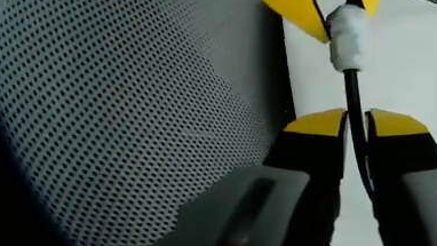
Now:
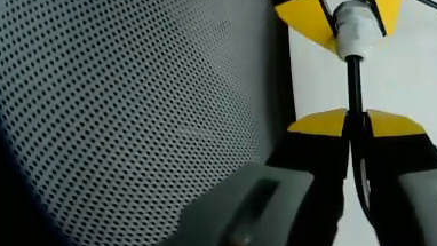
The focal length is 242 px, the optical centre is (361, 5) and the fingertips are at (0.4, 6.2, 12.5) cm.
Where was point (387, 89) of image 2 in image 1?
[384, 83]
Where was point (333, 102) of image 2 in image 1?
[330, 98]
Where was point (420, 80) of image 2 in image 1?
[417, 72]
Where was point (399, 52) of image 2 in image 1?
[395, 44]
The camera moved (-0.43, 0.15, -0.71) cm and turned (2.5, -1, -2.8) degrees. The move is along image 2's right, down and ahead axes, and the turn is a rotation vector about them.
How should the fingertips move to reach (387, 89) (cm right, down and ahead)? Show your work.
Match in image 1: (384, 83)
Lens distortion: small
Without the rotation = (384, 83) rotated by (-2.5, 1, 2.8) degrees = (384, 96)
Disparity in y = 96 - 89 = 7 px, too small to triangulate
Depth ~ 22.0 cm
Right of the camera ~ 2.4 cm
Down from the camera ~ 8.0 cm
From the fingertips = (right, down, depth) - fingertips = (2.4, 8.0, 22.0) - (0.4, 6.2, 12.5) = (2.0, 1.8, 9.5) cm
Would the fingertips close on that exact spot? no
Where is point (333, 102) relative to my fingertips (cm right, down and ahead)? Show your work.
Match in image 1: (330, 98)
Lens distortion: small
Without the rotation = (330, 98) rotated by (-2.5, 1, 2.8) degrees = (329, 109)
Disparity in y = 109 - 102 = 7 px, too small to triangulate
Depth ~ 20.5 cm
Right of the camera ~ -2.5 cm
Down from the camera ~ 8.7 cm
From the fingertips = (right, down, depth) - fingertips = (-2.5, 8.7, 20.5) - (0.4, 6.2, 12.5) = (-2.9, 2.5, 8.0) cm
Would the fingertips close on that exact spot? no
